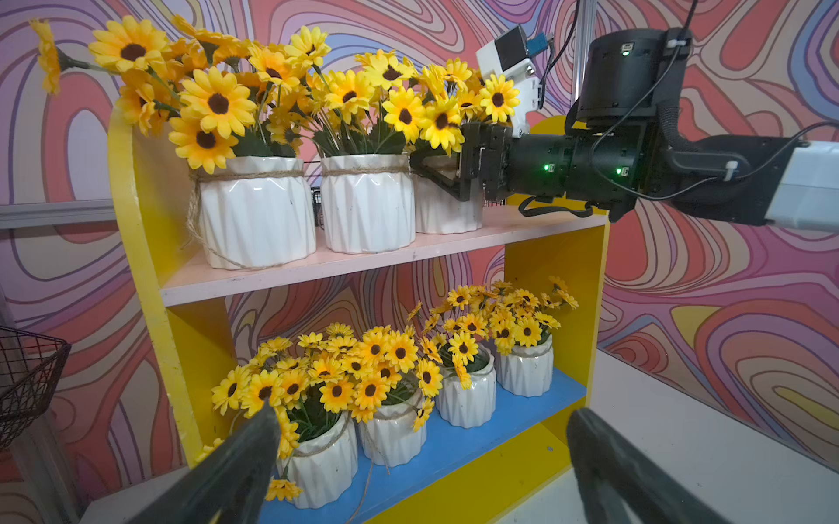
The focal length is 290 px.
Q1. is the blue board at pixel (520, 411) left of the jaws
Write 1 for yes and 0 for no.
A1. 0

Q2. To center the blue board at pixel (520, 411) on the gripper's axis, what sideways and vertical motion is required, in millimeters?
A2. Go 147 millimeters right and 299 millimeters down.

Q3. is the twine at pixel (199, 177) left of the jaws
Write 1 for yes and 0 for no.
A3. 1

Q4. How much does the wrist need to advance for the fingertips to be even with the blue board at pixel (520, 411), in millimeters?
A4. Around 229 millimeters forward.

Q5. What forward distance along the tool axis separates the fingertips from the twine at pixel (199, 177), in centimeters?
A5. Approx. 15.9 centimeters.

